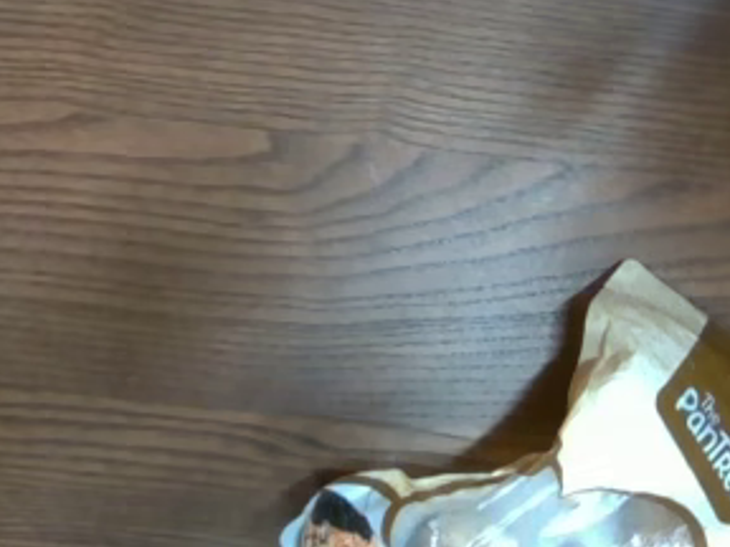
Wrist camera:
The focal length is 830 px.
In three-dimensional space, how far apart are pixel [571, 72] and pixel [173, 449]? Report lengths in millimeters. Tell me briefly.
I get 241 mm.

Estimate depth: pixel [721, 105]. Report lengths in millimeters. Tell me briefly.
Its depth is about 373 mm.

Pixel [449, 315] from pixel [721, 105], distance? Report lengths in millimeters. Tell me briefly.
The distance is about 154 mm.

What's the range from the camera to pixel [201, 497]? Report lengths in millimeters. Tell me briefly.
It's about 354 mm away.

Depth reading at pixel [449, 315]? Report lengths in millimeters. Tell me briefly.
Around 363 mm.

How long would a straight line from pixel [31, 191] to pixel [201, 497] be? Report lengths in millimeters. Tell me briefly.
About 151 mm, straight-line.

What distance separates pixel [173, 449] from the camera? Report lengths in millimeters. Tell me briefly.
I'd say 355 mm.

